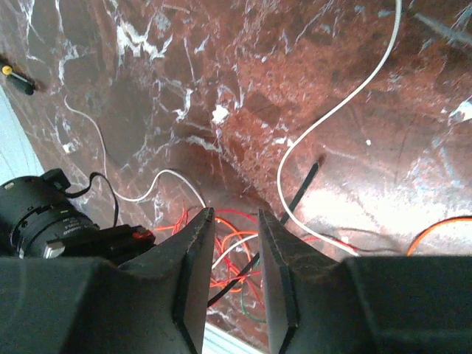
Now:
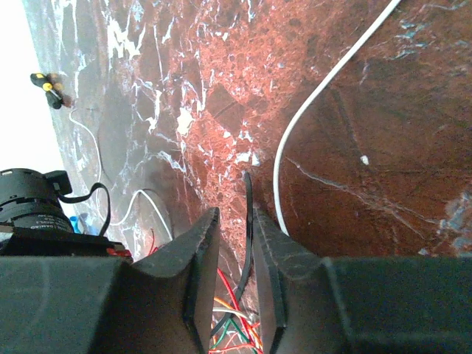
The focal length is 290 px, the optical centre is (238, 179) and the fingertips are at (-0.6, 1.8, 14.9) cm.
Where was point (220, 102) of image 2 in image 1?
[258, 103]
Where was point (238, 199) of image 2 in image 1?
[274, 168]
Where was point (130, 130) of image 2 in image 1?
[151, 119]
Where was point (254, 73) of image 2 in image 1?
[290, 87]
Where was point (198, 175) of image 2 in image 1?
[235, 153]
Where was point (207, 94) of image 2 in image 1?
[245, 96]
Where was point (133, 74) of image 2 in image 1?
[155, 73]
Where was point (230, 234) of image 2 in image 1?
[266, 192]
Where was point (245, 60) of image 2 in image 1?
[282, 78]
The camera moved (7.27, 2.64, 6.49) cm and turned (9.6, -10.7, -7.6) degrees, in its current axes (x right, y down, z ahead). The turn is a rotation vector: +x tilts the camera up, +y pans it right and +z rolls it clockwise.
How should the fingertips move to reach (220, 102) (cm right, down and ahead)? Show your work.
Same point in image 1: (258, 103)
Lens distortion: small
Corrected for the turn = (258, 103) rotated by (-9.6, 10.7, 7.6) degrees = (319, 158)
Disparity in x = 319 − 220 = 99 px
Pixels from centre = 319 − 238 = 81 px
Depth = (focal length × move right − pixels from centre × move ahead) / disparity = (290 × 7.27 − 81 × 6.49) / 99 = (2108.3 − 525.69) / 99 = 1582.61 / 99 = 16.0 cm
Right of the camera = (x − centre x) × depth / focal length = (220 − 238) × 16.0 / 290 = -1.0 cm
Down from the camera = (y − centre y) × depth / focal length = (102 − 179) × 16.0 / 290 = -4.2 cm
Offset = (right, down, depth) − fingertips = (-1.0, -4.2, 16.0) − (-0.6, 1.8, 14.9) = (-0.4, -6.0, 1.1) cm
Between the fingers? no
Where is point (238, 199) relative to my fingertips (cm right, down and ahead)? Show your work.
Same point in image 1: (274, 168)
Lens distortion: small
Corrected for the turn = (274, 168) rotated by (-9.6, 10.7, 7.6) degrees = (329, 226)
Disparity in x = 329 − 238 = 91 px
Pixels from centre = 329 − 238 = 91 px
Depth = (focal length × move right − pixels from centre × move ahead) / disparity = (290 × 7.27 − 91 × 6.49) / 91 = (2108.3 − 590.59) / 91 = 1517.71 / 91 = 16.7 cm
Right of the camera = (x − centre x) × depth / focal length = (238 − 238) × 16.7 / 290 = 0.0 cm
Down from the camera = (y − centre y) × depth / focal length = (199 − 179) × 16.7 / 290 = 1.2 cm
Offset = (right, down, depth) − fingertips = (0.0, 1.2, 16.7) − (-0.6, 1.8, 14.9) = (0.6, -0.6, 1.8) cm
Between the fingers? no
